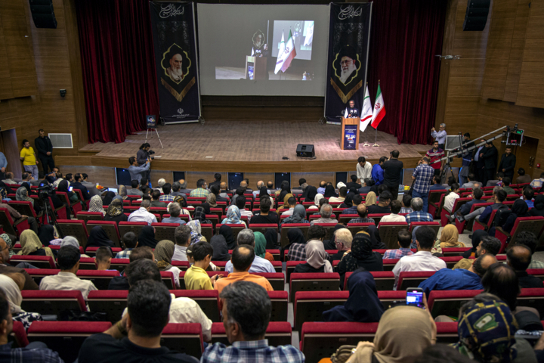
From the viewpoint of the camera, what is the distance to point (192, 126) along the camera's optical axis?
14969 mm

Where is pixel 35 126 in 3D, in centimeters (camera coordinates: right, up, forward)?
(-671, 156, 1134)

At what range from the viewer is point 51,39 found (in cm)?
1091

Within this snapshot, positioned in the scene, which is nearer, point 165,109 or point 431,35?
point 431,35

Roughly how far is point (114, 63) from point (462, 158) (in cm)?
1120

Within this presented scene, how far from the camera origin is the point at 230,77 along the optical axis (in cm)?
1505

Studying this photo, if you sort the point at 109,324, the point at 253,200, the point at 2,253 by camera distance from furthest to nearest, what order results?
1. the point at 253,200
2. the point at 2,253
3. the point at 109,324

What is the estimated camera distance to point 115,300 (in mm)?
2896

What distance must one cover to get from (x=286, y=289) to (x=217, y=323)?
2044 millimetres

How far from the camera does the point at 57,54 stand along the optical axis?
11.0 metres

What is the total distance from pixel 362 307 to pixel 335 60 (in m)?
13.3

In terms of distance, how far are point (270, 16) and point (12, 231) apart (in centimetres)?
1125

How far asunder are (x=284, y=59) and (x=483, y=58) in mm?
6548

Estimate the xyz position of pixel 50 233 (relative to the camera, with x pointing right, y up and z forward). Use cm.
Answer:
(-310, -72, 557)

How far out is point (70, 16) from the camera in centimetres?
1101

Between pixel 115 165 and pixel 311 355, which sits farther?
pixel 115 165

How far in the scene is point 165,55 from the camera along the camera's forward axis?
558 inches

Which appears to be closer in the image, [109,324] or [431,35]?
[109,324]

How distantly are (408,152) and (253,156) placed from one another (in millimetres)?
4606

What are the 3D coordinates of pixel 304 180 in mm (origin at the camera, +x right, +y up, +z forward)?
(719, 25, 8930)

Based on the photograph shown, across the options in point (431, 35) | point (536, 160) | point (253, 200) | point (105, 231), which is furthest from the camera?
point (431, 35)

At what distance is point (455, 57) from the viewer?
37.0 ft

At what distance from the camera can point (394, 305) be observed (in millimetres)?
2836
